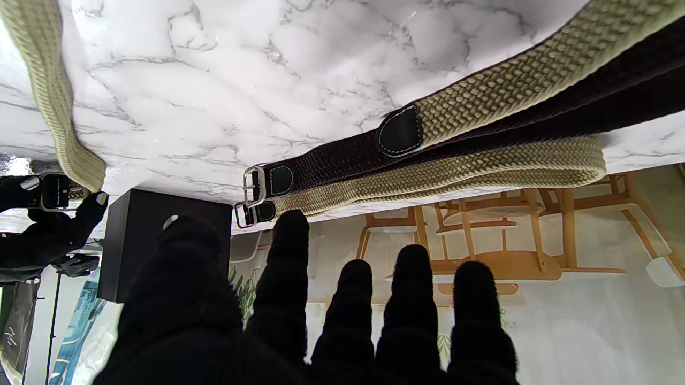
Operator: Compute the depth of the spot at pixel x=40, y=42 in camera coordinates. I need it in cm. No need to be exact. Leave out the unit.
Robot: 14
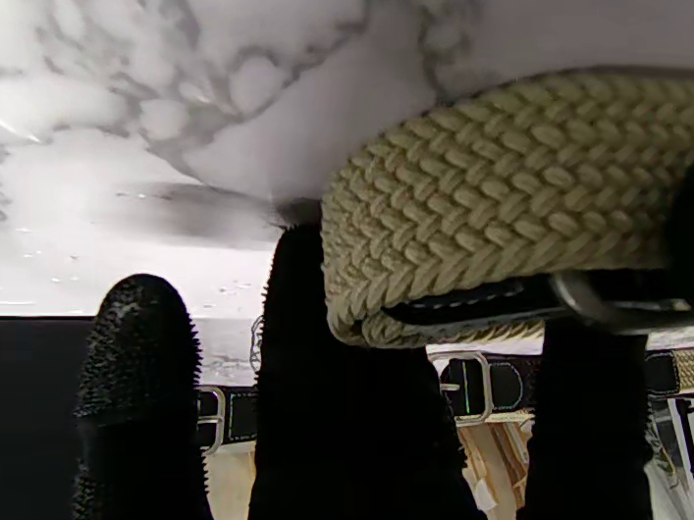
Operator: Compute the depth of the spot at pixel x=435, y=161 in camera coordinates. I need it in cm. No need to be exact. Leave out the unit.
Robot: 9
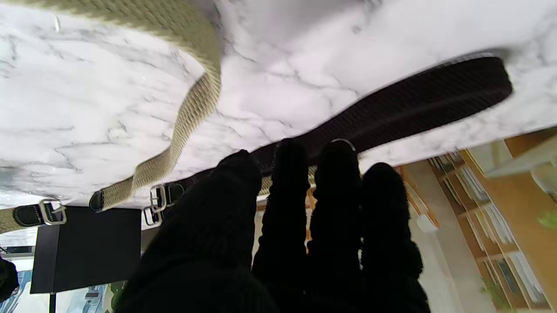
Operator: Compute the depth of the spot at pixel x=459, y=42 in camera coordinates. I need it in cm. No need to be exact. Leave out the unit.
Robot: 17
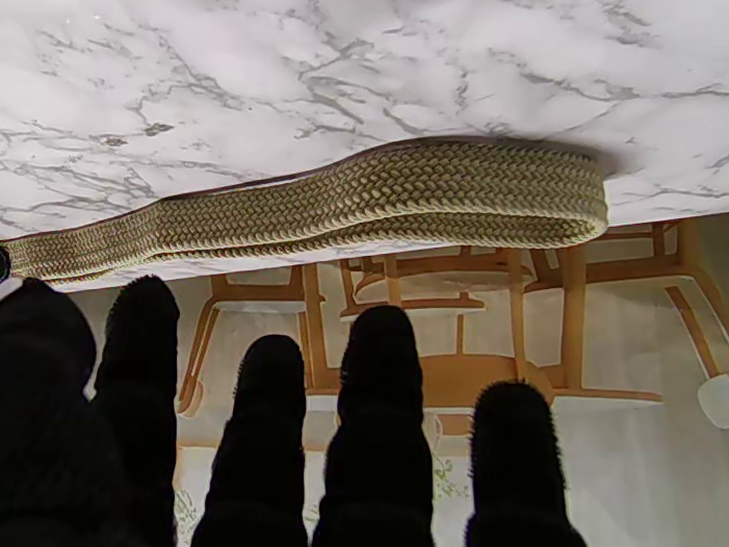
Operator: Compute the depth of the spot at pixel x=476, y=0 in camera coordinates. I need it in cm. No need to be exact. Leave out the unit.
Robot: 17
